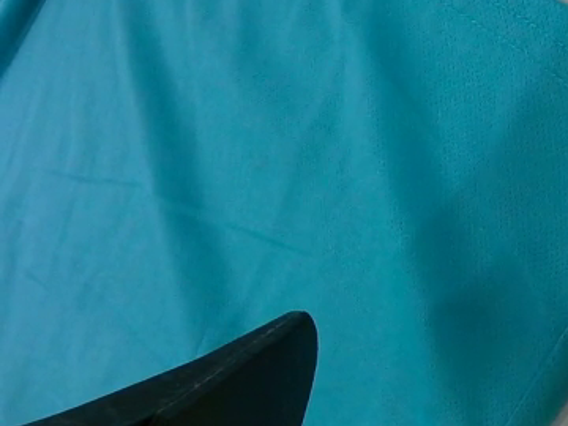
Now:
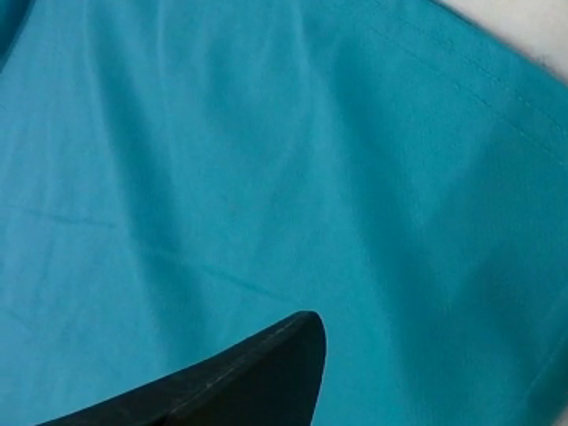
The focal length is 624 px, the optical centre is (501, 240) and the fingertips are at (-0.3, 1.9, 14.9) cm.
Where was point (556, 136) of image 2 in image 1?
out of view
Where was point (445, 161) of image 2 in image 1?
[478, 110]
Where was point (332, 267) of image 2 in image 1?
[357, 220]
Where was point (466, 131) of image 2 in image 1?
[501, 79]
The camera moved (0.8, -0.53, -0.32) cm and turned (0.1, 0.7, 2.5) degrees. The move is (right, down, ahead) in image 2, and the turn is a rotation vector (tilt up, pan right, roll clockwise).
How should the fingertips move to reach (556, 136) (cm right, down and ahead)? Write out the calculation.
Same point in image 1: out of view, so can't triangulate
Depth by eye ~ 17.0 cm
Right of the camera = (x - centre x) * depth / focal length = (556 - 501) * 17.0 / 624 = 1.5 cm
Down from the camera = (y - centre y) * depth / focal length = (136 - 240) * 17.0 / 624 = -2.8 cm
Offset = (right, down, depth) - fingertips = (1.5, -2.8, 17.0) - (-0.3, 1.9, 14.9) = (1.8, -4.7, 2.1) cm
Between the fingers? no
